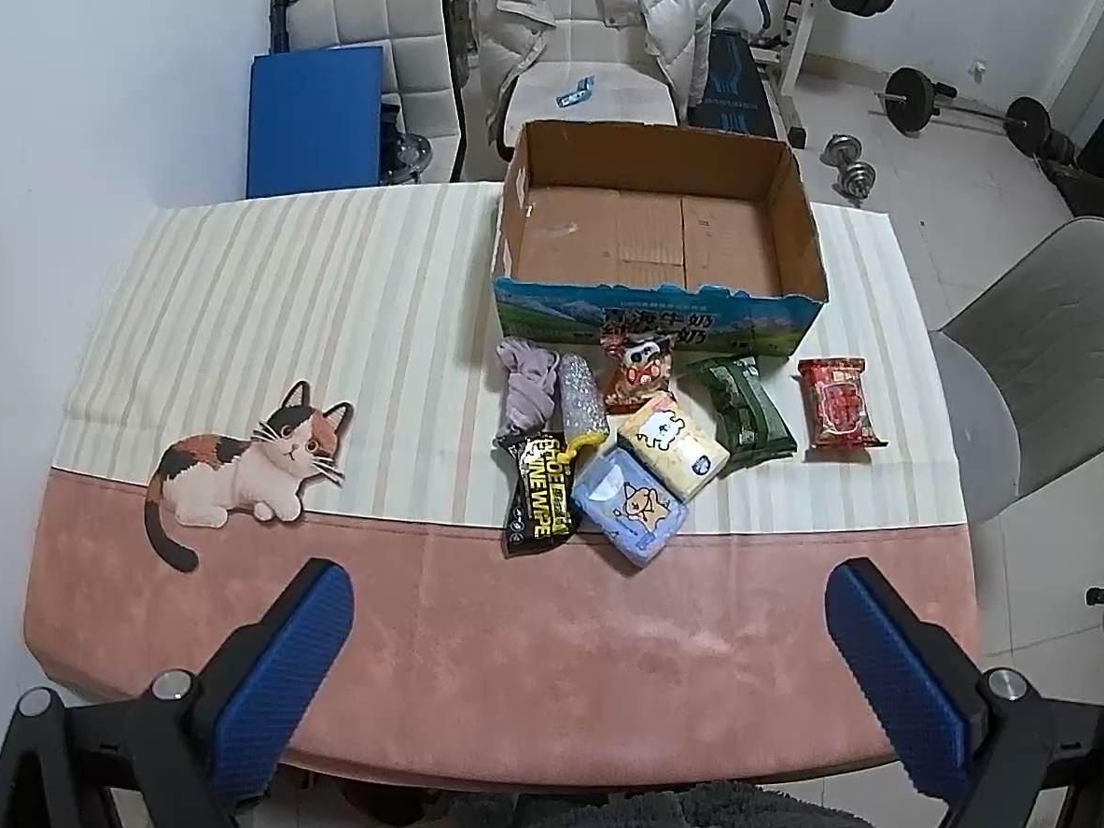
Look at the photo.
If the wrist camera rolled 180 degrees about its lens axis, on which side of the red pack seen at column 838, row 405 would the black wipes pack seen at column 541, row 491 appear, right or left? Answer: Right.
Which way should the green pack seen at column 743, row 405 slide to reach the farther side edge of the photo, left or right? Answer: Left.
